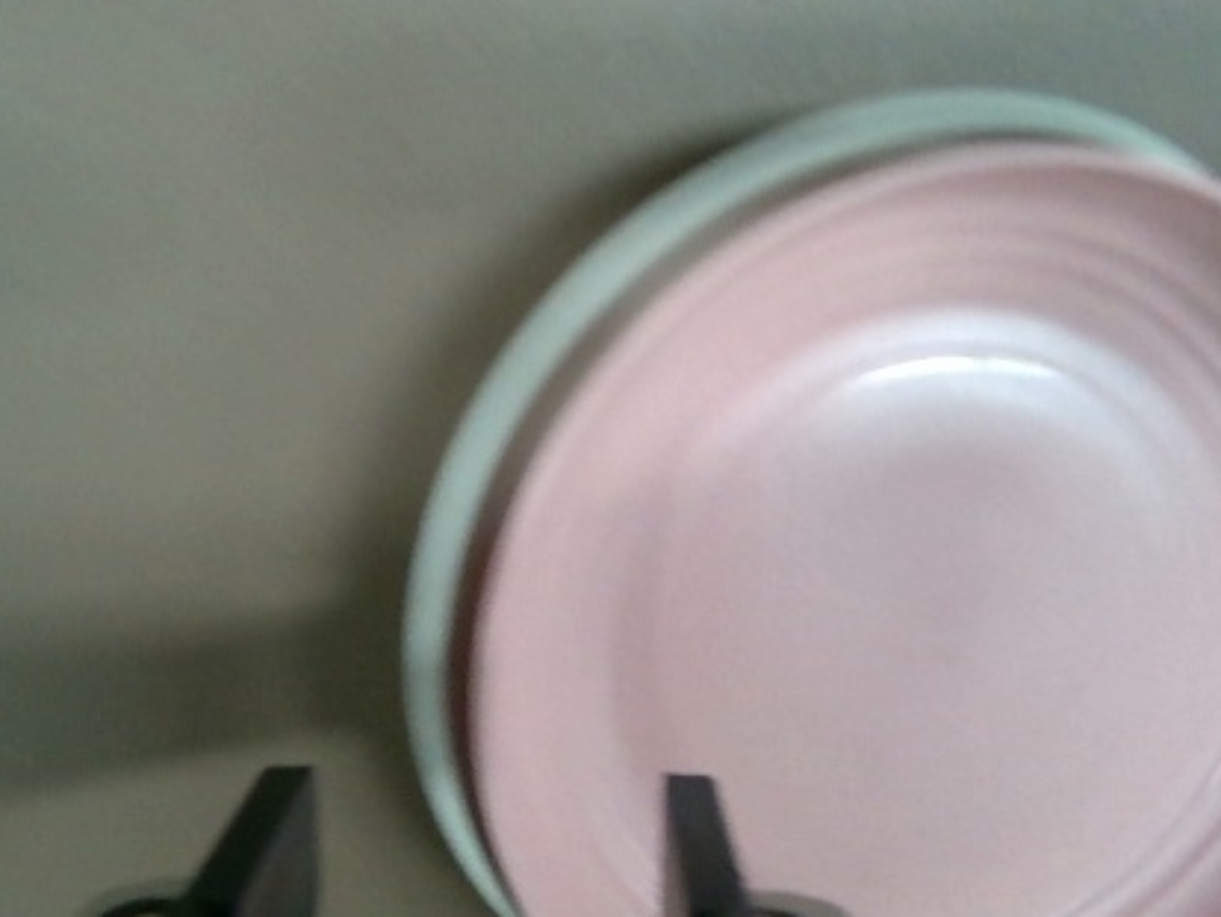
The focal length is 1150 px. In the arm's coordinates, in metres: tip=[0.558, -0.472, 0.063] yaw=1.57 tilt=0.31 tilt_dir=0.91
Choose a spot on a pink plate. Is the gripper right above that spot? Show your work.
Pink plate: at (998, 514)
Where the gripper would land: (440, 726)
Error right in the image ≈ 0.111 m
Error up in the image ≈ 0.028 m
Image right, in the arm's axes = (cos(yaw), sin(yaw)) = (cos(1.57), sin(1.57)) = (0.001, 1.000)
Image up, in the arm's axes = (-sin(yaw), cos(yaw)) = (-1.000, 0.001)
Move = error right × image right + error up × image up = 0.111 × (0.001, 1.000) + 0.028 × (-1.000, 0.001) = (-0.028, 0.111) m
Goal = tip + move = (0.558, -0.472) + (-0.028, 0.111) = (0.530, -0.361) m
Length of the move = √((-0.028)² + 0.111²) = 0.114 m
Lined up (within 0.02 m)? 0.114 ≥ 0.02, so no
